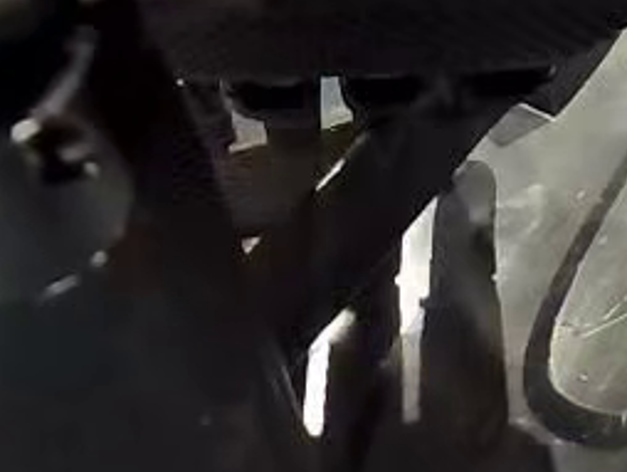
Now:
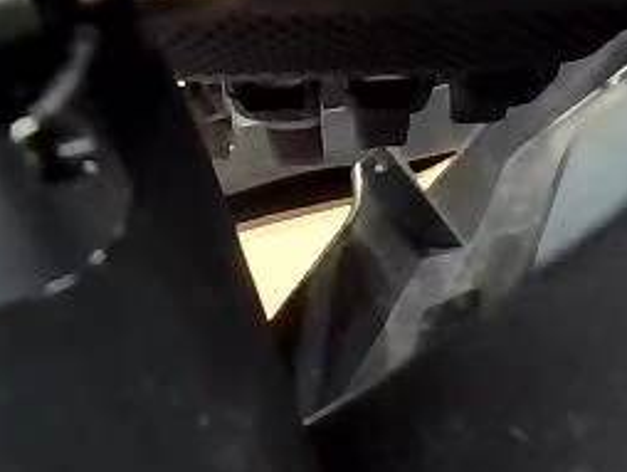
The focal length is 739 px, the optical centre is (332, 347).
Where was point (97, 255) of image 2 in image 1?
on the gripper
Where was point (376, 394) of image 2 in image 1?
moved
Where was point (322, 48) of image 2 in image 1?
on the gripper
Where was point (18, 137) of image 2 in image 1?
on the gripper
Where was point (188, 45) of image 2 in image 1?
on the gripper
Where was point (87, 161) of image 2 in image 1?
on the gripper
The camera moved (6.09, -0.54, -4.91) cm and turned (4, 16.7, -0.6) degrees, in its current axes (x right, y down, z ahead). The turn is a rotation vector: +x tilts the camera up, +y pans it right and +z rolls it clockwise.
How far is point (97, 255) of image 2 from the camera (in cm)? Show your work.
In image 1: it moves with the camera, so can't triangulate
Depth by eye ≈ 5.4 cm
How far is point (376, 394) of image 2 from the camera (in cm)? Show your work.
In image 1: it moved, so can't triangulate
Depth by eye ≈ 8.3 cm
